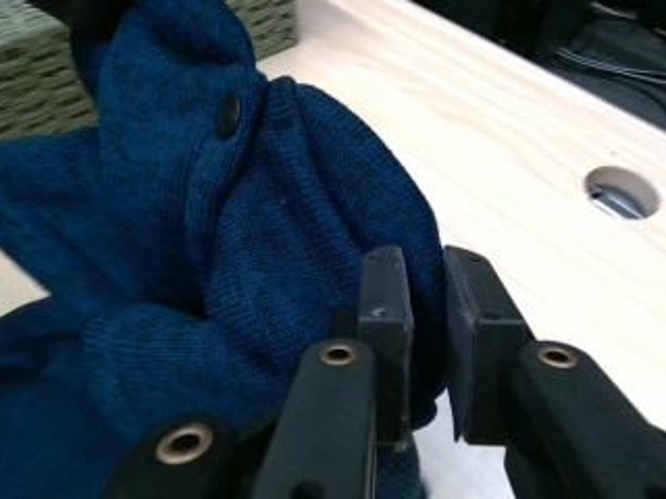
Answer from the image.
sensor-to-pixel [629, 109] distance (cm): 145.6
closer to camera (pixel [406, 163] vs pixel [78, 235]): pixel [78, 235]
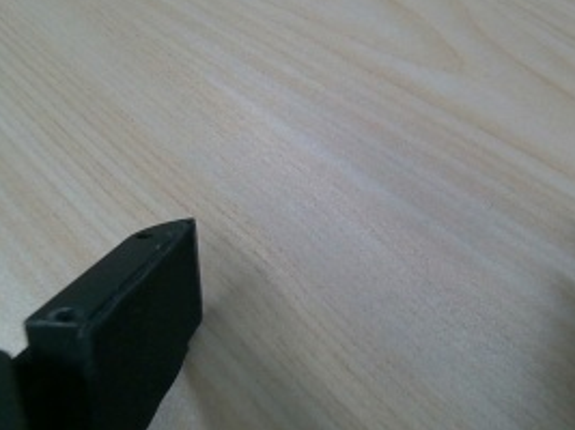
sensor-to-pixel [156, 18] distance (cm): 15.2
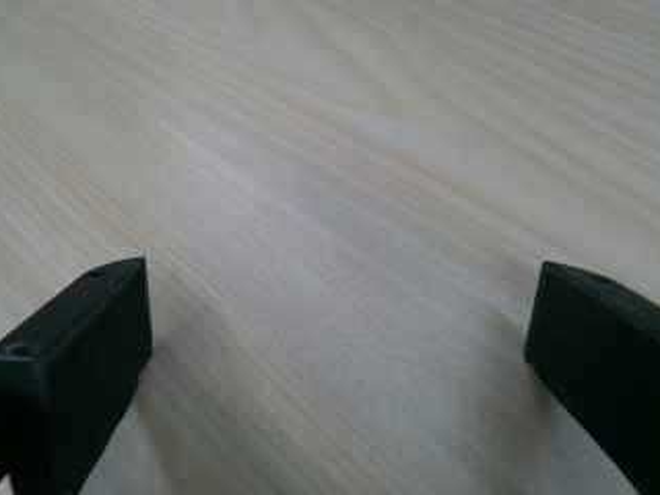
sensor-to-pixel [36, 180] distance (cm): 11.8
